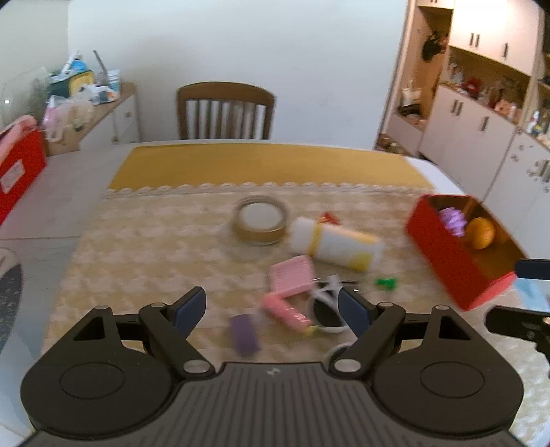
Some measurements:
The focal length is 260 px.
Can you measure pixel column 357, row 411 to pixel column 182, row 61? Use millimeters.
1215 millimeters
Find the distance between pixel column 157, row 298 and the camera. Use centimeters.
24.6 centimeters
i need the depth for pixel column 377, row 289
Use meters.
0.286 meters
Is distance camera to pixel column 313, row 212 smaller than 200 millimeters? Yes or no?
No
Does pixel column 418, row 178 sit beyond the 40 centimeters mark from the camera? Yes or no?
Yes
